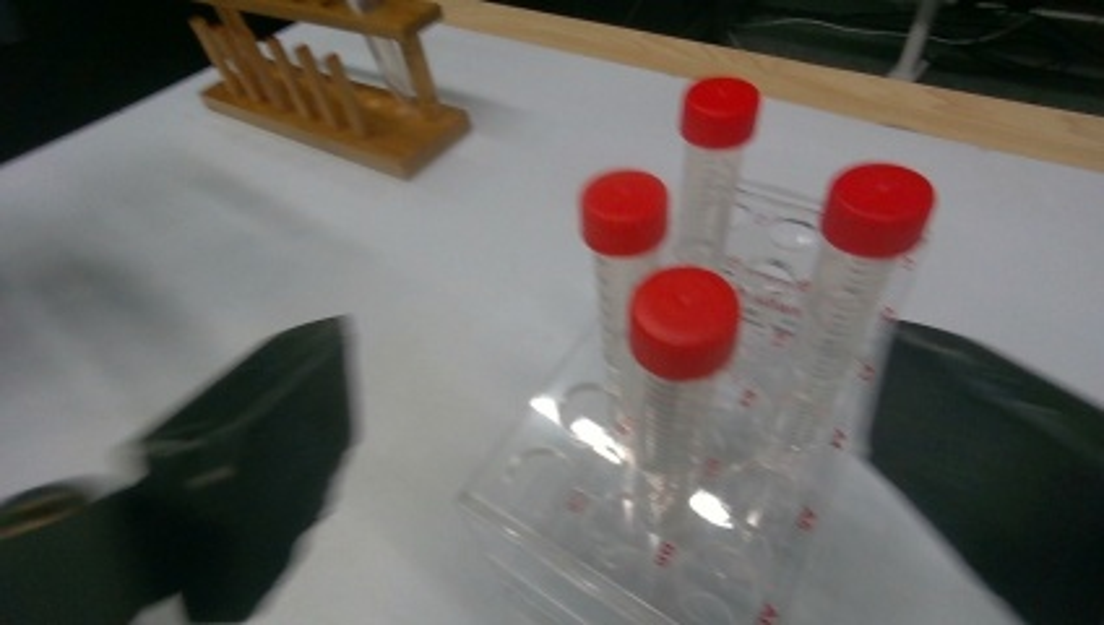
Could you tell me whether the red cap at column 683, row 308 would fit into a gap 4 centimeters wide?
yes
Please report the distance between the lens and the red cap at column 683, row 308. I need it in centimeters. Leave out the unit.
10.4
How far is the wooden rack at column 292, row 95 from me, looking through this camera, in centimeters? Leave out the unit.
38.9
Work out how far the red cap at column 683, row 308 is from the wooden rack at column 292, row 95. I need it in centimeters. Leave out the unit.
38.0
